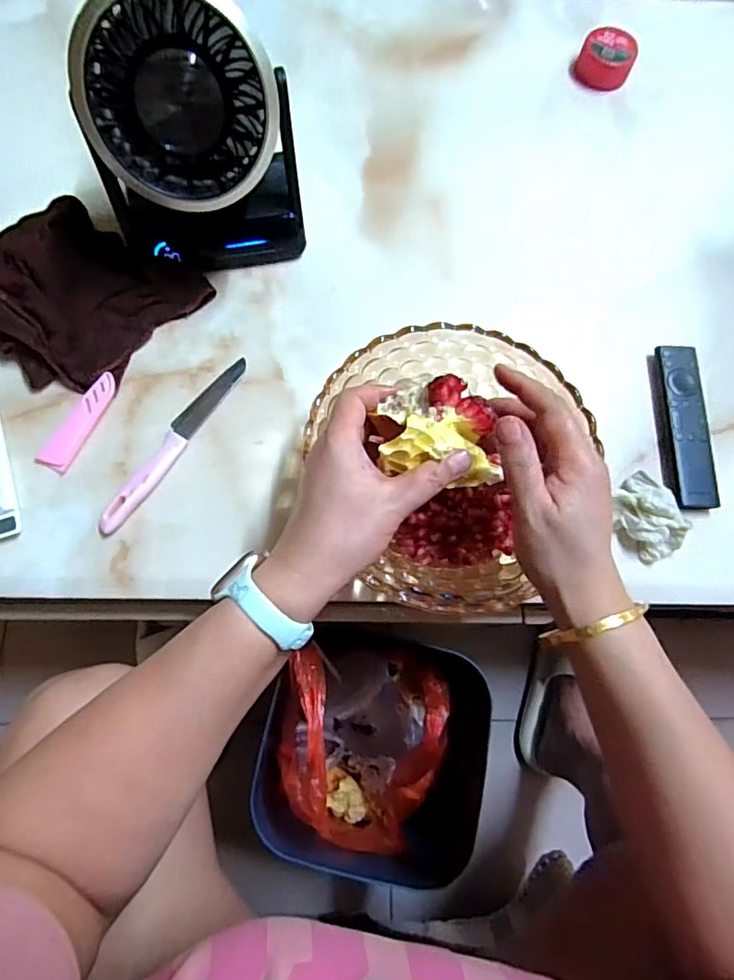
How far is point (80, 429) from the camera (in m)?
0.469
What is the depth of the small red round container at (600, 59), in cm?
60.9
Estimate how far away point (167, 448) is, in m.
0.470
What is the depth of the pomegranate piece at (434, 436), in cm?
35.2
